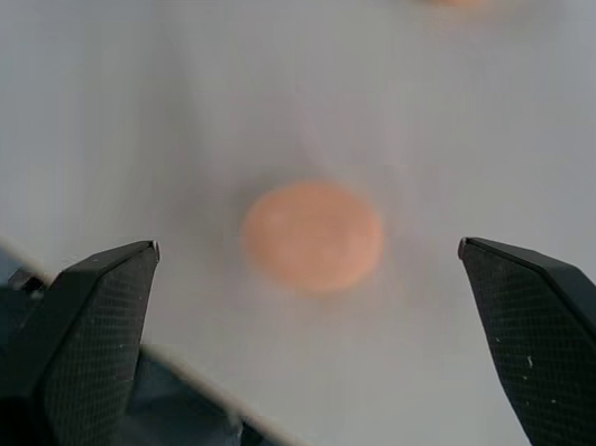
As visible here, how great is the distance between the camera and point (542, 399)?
7.3cm

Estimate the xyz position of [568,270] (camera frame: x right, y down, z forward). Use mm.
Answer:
(46, 8, 75)

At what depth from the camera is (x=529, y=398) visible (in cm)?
7.6

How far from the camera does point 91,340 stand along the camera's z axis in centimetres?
6.7

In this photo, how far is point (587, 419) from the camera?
6.3 cm

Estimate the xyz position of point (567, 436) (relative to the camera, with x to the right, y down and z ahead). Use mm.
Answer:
(40, 32, 67)

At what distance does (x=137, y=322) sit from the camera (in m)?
0.090

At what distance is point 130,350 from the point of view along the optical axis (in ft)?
0.279

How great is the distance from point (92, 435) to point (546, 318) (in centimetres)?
7.3

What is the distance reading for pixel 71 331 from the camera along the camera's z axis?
6.2cm

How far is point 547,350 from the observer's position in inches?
2.81

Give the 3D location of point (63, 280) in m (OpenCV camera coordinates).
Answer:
(-0.039, 0.010, 0.072)

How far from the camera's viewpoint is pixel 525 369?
3.05 inches
